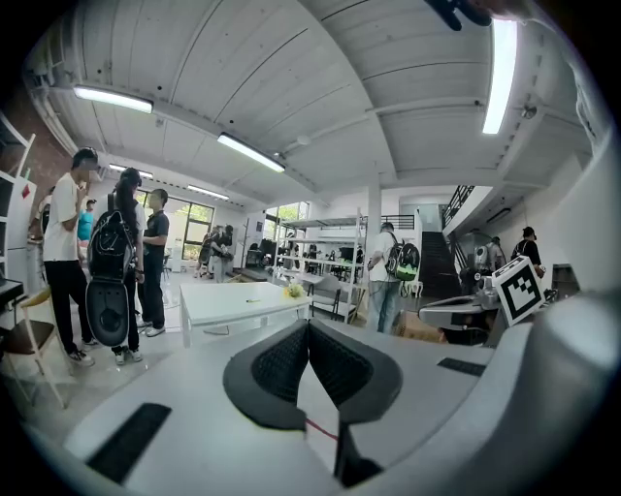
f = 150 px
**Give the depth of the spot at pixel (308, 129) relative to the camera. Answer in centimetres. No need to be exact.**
Looks like 181 centimetres.

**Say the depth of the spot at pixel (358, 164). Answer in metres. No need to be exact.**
2.52 metres, roughly.

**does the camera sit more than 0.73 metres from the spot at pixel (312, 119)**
yes

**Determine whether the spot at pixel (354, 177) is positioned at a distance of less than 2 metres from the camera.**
no

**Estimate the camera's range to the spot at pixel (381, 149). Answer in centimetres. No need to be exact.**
199 centimetres, roughly.

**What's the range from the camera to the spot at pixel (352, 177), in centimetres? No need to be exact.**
Its depth is about 305 centimetres.

